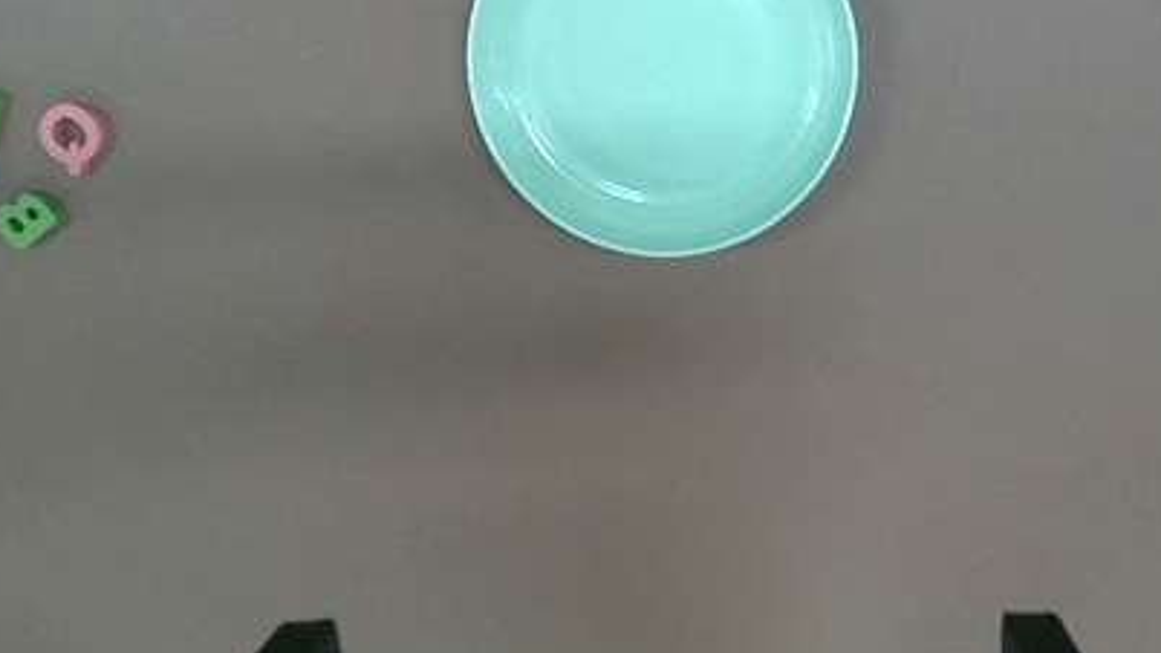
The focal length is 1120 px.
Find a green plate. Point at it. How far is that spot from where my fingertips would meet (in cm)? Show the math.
Where the fingertips would meet: pixel (672, 637), depth: about 16.4 cm
Green plate: pixel (662, 59), depth: about 58.7 cm
Forward = object depth - fingertip depth = 58.7 - 16.4 = 42.3 cm
Right of the fingertips: about -3.3 cm
Down from the fingertips: about -14.9 cm
Straight-line distance = sqrt(forward^2 + right^2 + down^2) = sqrt(42.3^2 + (-3.3)^2 + (-14.9)^2) = 45.0 cm
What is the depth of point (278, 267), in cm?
61.9
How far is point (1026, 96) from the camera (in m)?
0.592
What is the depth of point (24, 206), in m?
0.607
